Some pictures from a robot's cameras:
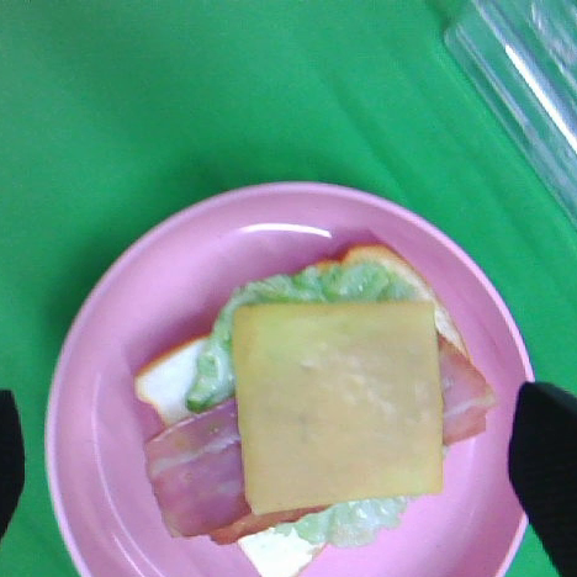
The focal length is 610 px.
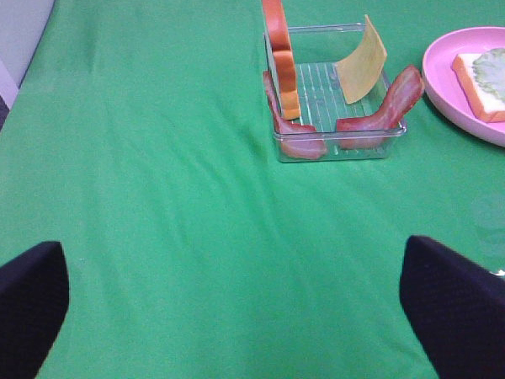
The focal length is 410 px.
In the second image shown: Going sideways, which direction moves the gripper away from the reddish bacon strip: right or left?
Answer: left
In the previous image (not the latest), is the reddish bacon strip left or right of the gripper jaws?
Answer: left
